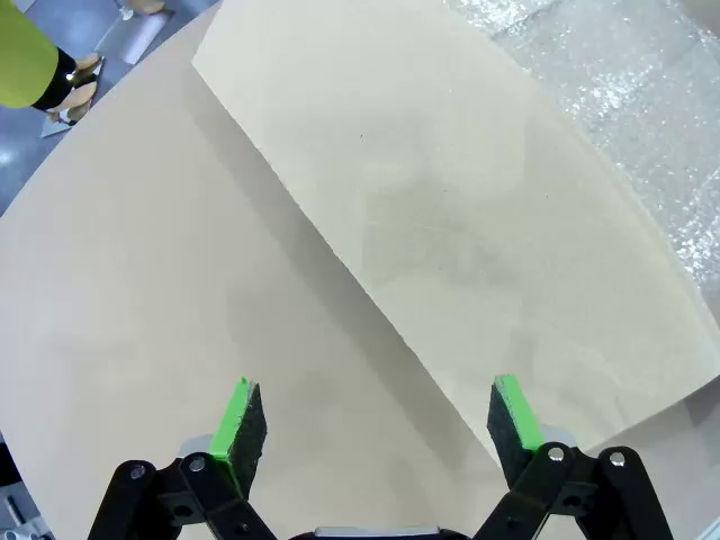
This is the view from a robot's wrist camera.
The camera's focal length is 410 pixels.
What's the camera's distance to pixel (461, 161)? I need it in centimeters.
16.9 cm
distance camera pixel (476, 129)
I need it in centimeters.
16.1 cm
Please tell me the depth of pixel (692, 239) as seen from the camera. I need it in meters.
0.205 m
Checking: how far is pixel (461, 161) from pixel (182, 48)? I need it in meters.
0.273 m
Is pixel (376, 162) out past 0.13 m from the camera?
yes
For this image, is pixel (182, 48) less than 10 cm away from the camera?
no
